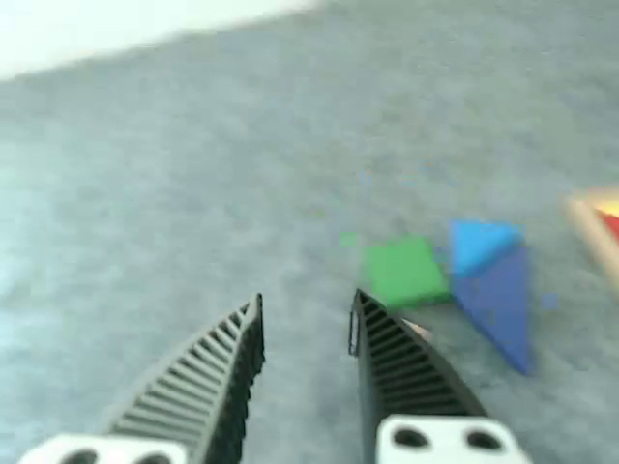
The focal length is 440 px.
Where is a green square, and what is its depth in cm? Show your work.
Position in the image: (406, 271)
Edges: (369, 281), (438, 266)
Size in the image = √((438 - 369)² + (281 - 266)²) = 71 px
Actual size ≈ 3.3 cm
Distance from the camera = focal length × actual size / size in the image = 440 × 3.3 / 71 = 20.5 cm
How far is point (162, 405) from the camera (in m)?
0.082
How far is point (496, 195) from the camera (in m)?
0.233
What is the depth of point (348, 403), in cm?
19.1
